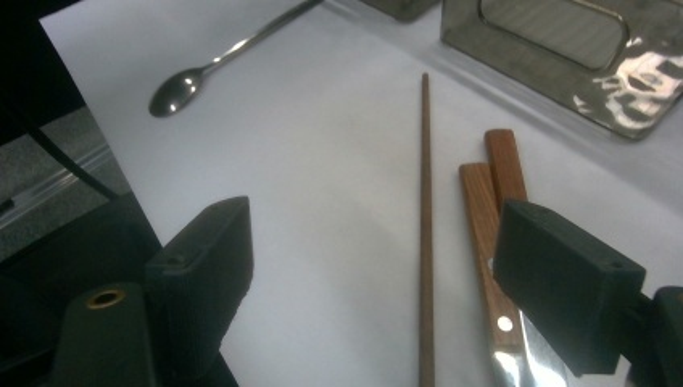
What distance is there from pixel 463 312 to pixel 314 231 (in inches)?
3.38

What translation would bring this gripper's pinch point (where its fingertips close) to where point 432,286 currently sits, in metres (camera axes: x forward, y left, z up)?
(0.058, -0.036, -0.038)

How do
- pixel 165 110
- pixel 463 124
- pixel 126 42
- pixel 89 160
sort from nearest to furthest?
pixel 463 124 → pixel 165 110 → pixel 126 42 → pixel 89 160

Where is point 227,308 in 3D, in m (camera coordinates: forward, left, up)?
(0.080, 0.026, -0.026)

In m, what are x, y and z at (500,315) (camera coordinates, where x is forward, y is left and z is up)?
(0.148, -0.067, -0.052)

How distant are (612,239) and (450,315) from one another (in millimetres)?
89

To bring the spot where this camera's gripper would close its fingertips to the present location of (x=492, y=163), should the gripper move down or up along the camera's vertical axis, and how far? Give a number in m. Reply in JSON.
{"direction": "up", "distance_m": 0.023}

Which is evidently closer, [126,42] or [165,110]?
[165,110]

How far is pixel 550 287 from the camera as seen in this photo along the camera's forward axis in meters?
0.08

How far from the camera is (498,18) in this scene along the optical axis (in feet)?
0.70

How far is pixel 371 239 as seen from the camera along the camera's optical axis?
0.618 feet

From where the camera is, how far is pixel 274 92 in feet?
0.86

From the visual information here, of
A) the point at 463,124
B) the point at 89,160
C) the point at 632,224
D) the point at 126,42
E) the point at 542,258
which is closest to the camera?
the point at 542,258

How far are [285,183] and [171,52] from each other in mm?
191

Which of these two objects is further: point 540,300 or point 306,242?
point 306,242

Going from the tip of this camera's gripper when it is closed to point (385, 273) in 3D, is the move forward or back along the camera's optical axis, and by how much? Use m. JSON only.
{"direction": "forward", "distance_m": 0.065}

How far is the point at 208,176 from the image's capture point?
22.8 cm

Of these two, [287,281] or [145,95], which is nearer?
[287,281]

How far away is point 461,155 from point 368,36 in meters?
0.14

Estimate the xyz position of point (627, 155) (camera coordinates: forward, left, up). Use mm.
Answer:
(193, -159, 21)

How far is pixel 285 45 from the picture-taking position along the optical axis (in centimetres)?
29.2

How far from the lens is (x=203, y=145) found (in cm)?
24.4

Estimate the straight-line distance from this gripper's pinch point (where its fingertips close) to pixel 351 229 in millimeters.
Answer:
82

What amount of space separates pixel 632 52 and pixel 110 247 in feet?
1.16

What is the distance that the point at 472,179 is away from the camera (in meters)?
0.19

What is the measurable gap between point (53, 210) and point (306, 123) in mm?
1221

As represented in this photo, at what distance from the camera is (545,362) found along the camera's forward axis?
142mm
